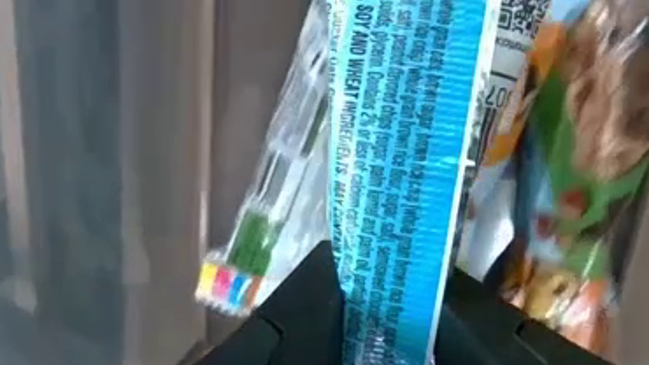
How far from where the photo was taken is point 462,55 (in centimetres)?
7.6

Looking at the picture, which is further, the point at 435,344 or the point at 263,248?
the point at 263,248

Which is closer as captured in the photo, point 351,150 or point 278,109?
point 351,150

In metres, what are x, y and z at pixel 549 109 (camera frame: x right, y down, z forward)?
(0.050, -0.016, 0.126)

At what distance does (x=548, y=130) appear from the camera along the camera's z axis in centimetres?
12.6

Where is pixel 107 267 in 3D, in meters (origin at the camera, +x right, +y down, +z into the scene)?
(-0.076, 0.030, 0.201)

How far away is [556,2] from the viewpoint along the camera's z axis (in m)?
0.120

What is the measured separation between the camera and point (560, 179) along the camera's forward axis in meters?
0.127

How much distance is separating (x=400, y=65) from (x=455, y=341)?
0.122 ft

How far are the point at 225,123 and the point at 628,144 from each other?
11.1cm

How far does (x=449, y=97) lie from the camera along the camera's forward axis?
0.254 feet

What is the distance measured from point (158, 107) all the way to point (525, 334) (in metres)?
0.142

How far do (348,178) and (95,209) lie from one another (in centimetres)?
14.2

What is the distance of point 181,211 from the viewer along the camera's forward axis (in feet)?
0.620

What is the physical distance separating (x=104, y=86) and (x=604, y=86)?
0.145 m

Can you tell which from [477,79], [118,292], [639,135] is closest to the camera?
[477,79]

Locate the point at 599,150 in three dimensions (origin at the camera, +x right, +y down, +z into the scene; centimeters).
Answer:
(6.0, -0.7, 12.3)

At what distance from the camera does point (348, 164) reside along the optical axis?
8.2cm

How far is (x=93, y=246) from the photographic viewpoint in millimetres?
200

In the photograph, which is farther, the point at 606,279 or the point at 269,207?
the point at 269,207

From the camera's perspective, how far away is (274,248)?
15.9 cm

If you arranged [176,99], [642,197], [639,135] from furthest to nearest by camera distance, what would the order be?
[176,99], [642,197], [639,135]

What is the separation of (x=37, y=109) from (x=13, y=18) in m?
0.030
